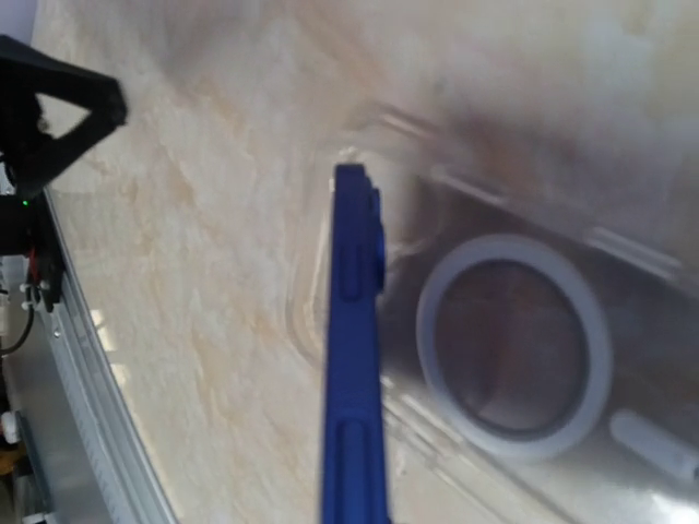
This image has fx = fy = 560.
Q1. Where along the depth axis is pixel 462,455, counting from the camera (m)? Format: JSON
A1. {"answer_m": 0.147}

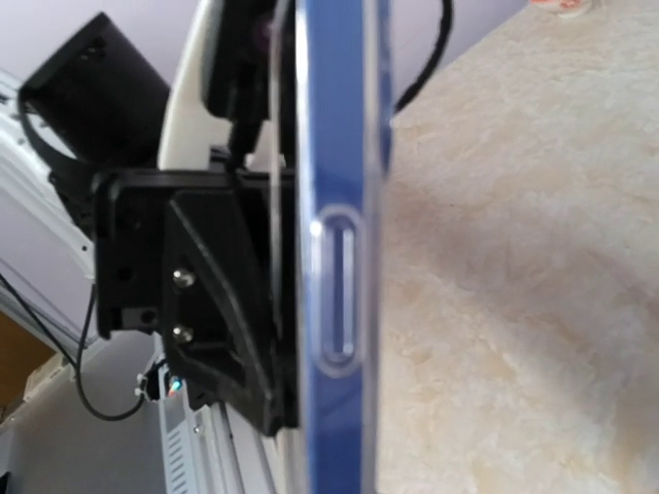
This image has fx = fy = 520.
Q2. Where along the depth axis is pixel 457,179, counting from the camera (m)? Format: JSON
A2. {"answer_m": 0.536}

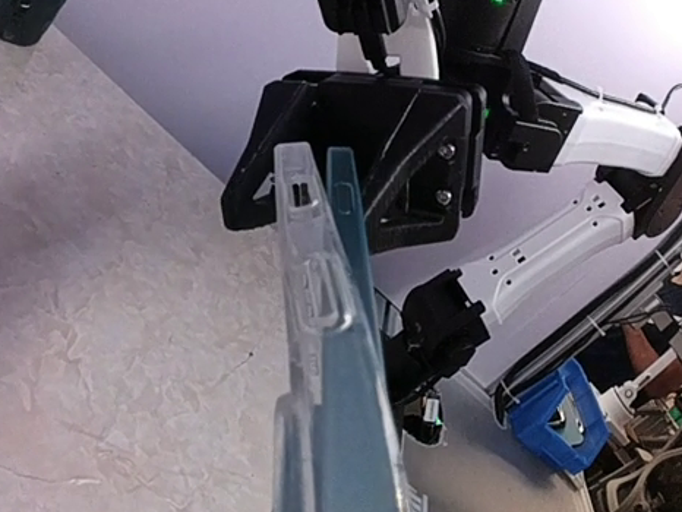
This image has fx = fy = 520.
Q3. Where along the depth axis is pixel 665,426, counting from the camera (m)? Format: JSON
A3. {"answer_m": 3.141}

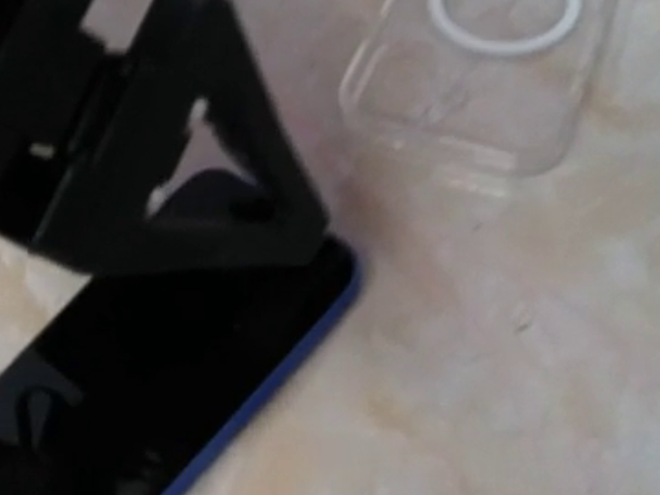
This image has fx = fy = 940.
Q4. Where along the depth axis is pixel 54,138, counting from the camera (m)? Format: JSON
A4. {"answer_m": 0.191}

